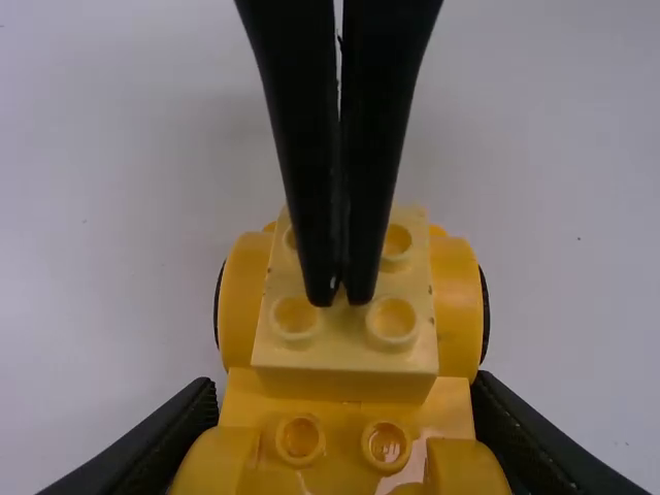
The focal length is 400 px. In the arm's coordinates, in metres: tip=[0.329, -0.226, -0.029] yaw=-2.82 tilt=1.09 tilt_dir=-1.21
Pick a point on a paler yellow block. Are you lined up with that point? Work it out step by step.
Paler yellow block: pixel (345, 345)
Where the gripper would land, going straight down: (340, 397)
Offset right in the picture ≈ 0.004 m
Offset up in the picture ≈ -0.001 m
Picture right, in the arm's axes = (cos(yaw), sin(yaw)) = (cos(-2.82), sin(-2.82)) = (-0.949, -0.316)
Picture up, in the arm's axes = (-sin(yaw), cos(yaw)) = (0.316, -0.949)
Move = offset right × picture right + offset up × picture up = 0.004 × (-0.949, -0.316) + (-0.001) × (0.316, -0.949) = (-0.004, 0.000) m
Goal = tip + move = (0.329, -0.226) + (-0.004, 0.000) = (0.325, -0.226) m
Distance to move = √((-0.004)² + 0.000²) = 0.004 m
Lined up (within 0.02 m)? 0.004 < 0.02, so yes
